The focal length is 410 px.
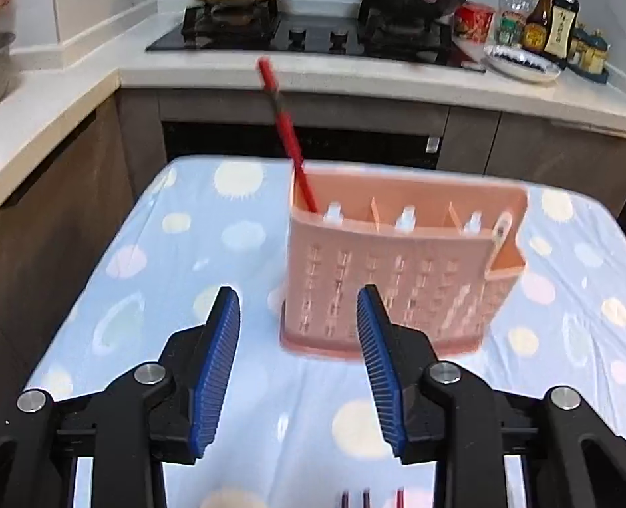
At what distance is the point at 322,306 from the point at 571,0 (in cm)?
110.7

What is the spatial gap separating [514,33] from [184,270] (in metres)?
1.16

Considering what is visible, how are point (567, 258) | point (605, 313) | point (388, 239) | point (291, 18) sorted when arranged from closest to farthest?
point (388, 239) → point (605, 313) → point (567, 258) → point (291, 18)

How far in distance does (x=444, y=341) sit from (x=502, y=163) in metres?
0.65

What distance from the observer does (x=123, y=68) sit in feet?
2.22

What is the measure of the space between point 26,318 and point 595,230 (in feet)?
2.80

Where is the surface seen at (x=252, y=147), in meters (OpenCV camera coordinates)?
(-0.125, -0.219, 0.818)

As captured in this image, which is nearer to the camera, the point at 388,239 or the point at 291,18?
the point at 388,239

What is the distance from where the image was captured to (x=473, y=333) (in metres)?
0.34

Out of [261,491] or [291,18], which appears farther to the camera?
[291,18]

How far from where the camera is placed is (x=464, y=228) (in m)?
0.33

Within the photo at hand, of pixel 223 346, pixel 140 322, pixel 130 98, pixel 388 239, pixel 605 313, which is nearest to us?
pixel 223 346

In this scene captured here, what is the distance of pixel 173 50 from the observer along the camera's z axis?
0.76 metres

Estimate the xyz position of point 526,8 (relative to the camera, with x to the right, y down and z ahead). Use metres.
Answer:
(0.679, -0.726, 0.971)

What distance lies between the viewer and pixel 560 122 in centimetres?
75.2

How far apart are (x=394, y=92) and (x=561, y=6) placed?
2.111 ft

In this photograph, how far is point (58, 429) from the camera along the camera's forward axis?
0.07m

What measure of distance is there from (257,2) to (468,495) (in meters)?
1.01

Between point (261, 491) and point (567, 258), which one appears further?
point (567, 258)

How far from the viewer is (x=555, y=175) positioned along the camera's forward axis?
852 millimetres

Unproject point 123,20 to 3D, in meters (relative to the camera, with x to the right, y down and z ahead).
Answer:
(-0.508, -0.604, 0.874)

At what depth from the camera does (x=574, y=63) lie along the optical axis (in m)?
0.94

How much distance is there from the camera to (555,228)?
49.4 cm
